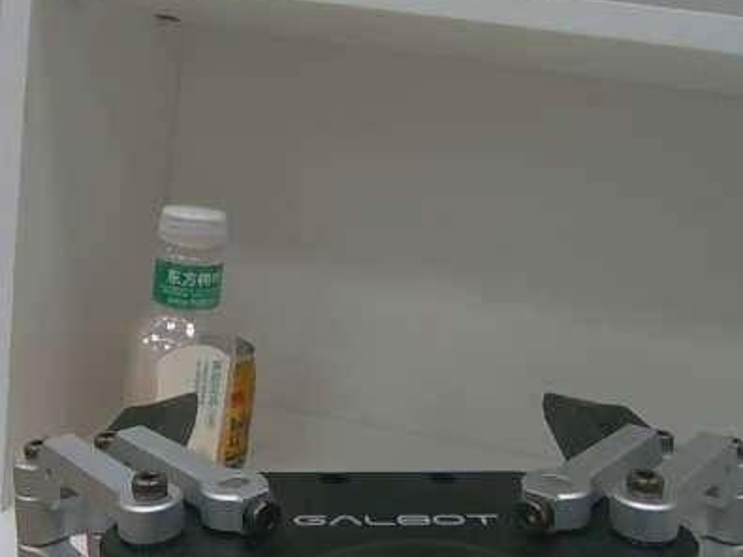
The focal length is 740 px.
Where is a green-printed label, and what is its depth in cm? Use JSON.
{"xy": [183, 285], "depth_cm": 43.9}
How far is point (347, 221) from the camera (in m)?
0.642
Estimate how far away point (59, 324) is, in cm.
49.5
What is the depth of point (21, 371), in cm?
45.7
